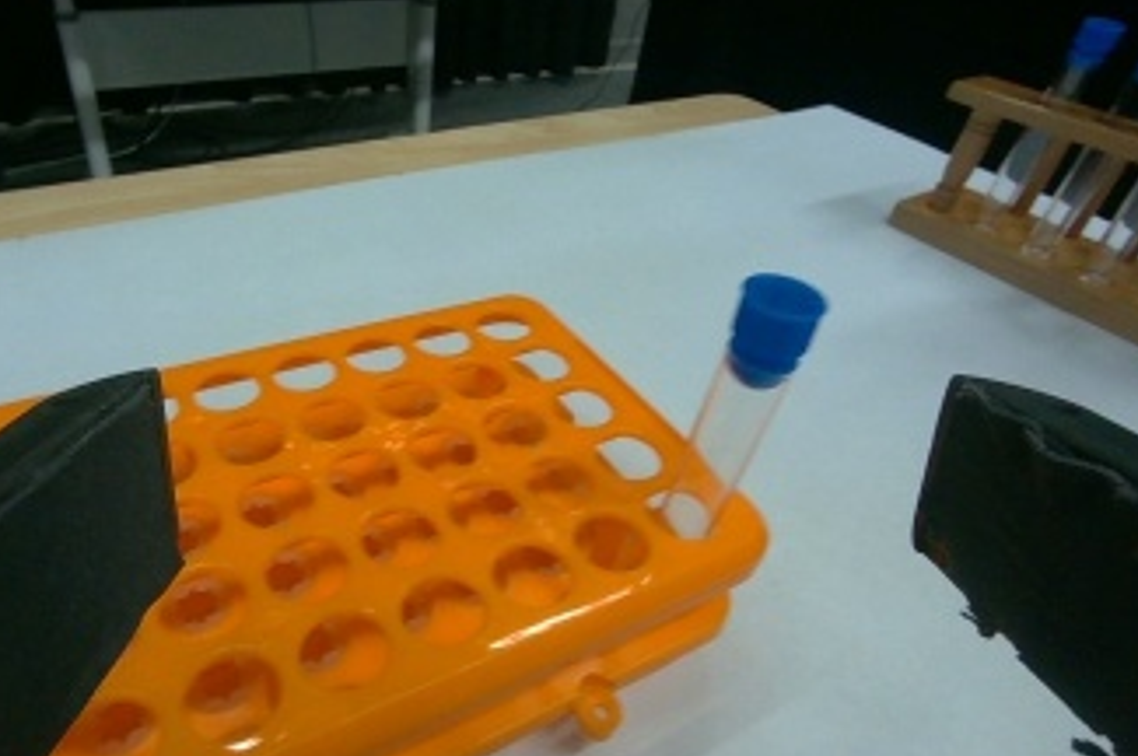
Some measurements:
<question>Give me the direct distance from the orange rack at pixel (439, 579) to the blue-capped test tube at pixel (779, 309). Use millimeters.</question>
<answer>~92 millimeters</answer>
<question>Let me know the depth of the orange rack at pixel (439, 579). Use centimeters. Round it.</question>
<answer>~17 centimeters</answer>
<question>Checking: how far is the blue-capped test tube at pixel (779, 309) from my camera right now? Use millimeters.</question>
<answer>~146 millimeters</answer>
